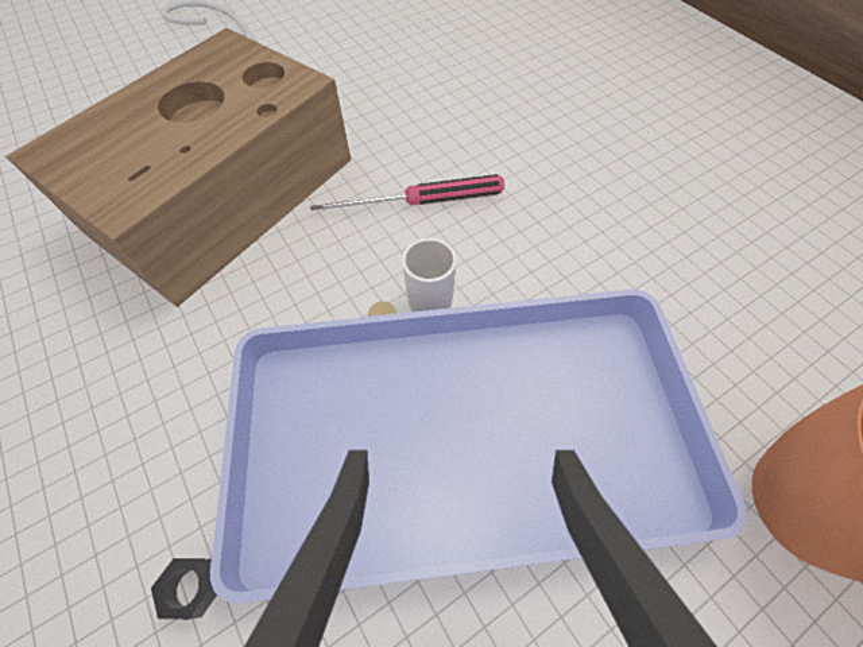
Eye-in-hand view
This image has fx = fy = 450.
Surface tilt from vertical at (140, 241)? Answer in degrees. 0
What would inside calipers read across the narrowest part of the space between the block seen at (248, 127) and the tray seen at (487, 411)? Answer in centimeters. 7.3
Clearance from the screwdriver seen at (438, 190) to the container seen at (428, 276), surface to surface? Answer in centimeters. 6.9
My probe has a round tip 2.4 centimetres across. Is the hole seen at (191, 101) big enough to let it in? Yep
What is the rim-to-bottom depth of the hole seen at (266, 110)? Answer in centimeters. 0.6
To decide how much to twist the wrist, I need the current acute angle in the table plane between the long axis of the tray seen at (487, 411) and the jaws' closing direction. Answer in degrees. 7
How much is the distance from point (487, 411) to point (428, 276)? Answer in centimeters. 10.1
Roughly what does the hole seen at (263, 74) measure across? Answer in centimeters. 3.0
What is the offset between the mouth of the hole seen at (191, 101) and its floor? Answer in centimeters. 1.5
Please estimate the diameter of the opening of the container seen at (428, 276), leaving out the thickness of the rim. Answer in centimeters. 2.9
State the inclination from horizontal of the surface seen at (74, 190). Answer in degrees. 0
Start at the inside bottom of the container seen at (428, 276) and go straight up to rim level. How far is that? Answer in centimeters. 4.0
